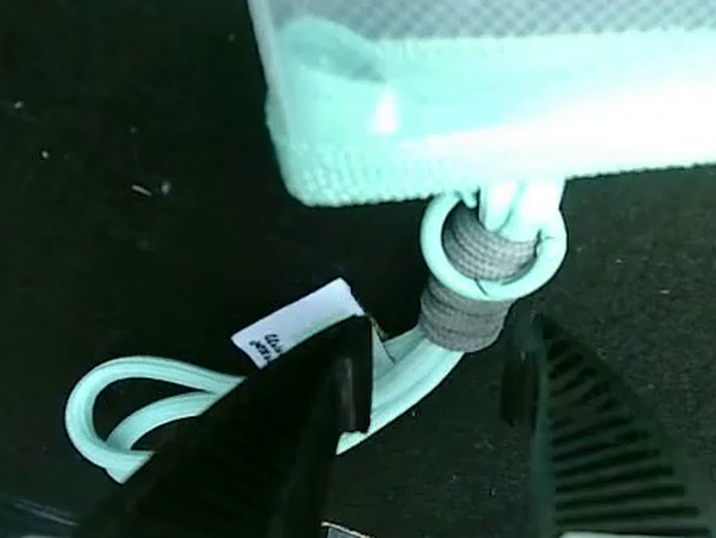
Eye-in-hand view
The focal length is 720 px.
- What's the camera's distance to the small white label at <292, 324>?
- 16.1 centimeters
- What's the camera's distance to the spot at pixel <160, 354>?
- 17.4 centimeters
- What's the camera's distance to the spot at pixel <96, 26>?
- 11.6 centimeters
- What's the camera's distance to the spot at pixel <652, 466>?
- 9.0 centimeters
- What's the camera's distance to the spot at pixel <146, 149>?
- 13.2 centimeters
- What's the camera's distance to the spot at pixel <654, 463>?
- 9.0 centimeters
